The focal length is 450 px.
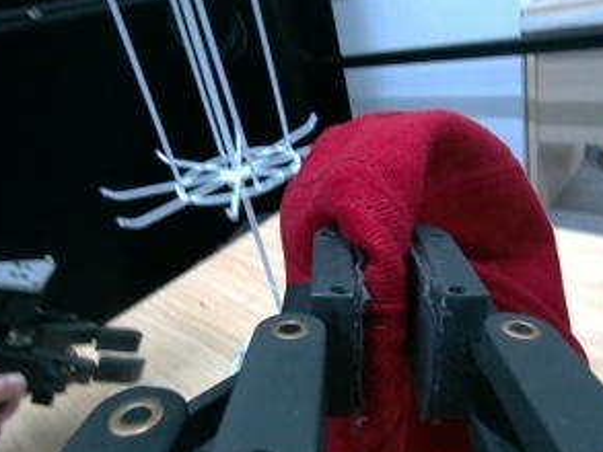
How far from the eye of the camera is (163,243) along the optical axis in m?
1.477

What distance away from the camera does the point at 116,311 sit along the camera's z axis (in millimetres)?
1413

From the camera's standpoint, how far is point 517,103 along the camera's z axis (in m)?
1.382

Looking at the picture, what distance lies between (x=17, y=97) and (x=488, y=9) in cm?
130.3

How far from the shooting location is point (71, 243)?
4.258 feet

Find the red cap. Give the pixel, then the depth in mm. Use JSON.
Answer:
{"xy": [478, 190], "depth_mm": 147}

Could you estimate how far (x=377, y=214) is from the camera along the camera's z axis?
3.81 inches

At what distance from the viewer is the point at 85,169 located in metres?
1.288

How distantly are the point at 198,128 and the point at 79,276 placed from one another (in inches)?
22.81

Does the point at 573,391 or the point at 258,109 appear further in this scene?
the point at 258,109

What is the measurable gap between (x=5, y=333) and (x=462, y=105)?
148.6 centimetres

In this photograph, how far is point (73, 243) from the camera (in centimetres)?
130.1

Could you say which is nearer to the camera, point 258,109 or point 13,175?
point 13,175

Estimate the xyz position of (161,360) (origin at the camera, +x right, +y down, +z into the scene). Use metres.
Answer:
(-0.154, 0.150, 0.510)

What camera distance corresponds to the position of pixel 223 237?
1.626 metres

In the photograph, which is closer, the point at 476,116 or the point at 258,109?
the point at 476,116

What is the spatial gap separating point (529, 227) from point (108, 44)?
136.0cm

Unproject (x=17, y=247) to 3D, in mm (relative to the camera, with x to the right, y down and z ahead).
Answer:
(-729, 56, 1213)
